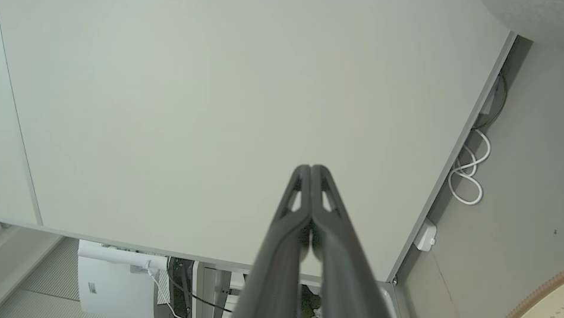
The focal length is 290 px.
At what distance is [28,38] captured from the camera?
70.2 centimetres

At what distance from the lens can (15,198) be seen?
941 millimetres

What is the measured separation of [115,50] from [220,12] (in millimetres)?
264

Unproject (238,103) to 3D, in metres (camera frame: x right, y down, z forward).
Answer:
(-0.109, -0.138, 0.745)

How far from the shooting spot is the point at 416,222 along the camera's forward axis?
2.874ft

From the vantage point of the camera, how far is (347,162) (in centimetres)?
80.0

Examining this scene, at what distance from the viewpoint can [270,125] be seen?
767mm

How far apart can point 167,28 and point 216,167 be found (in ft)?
1.183

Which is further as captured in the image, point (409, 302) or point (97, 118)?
point (409, 302)

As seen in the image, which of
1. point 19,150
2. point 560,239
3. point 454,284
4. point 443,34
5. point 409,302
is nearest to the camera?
point 560,239

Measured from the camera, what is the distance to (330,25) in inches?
25.25

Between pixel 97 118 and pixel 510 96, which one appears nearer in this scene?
pixel 510 96

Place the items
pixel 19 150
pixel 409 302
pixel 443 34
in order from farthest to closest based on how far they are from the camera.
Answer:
pixel 409 302
pixel 19 150
pixel 443 34

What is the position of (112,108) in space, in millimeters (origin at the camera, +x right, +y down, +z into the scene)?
(-426, -128, 776)

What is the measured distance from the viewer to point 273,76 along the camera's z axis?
2.317 feet

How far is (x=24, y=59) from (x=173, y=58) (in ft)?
1.171

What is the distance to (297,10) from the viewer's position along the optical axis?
2.077 ft

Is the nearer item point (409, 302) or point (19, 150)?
point (19, 150)

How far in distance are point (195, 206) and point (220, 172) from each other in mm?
149

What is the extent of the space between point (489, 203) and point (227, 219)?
2.420 feet

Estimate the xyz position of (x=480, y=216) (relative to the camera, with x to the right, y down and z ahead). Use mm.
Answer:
(514, 150, 705)

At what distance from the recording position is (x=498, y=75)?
0.688 meters

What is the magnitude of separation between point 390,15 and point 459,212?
1.891ft
